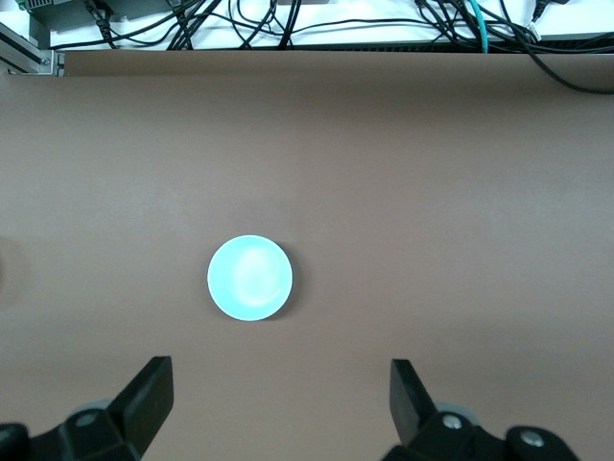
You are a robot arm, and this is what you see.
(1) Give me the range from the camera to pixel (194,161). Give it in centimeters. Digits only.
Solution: 57.7
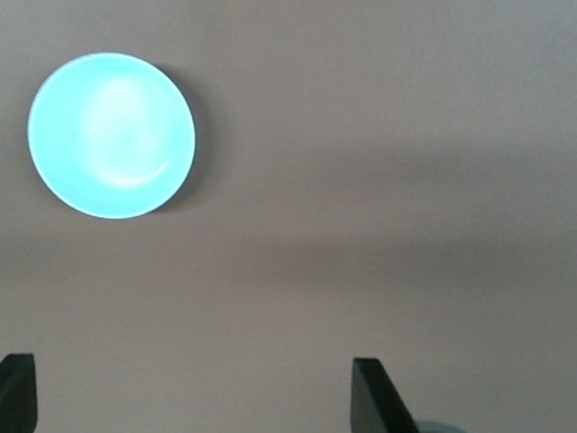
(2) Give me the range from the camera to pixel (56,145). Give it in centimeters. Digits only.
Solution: 39.2
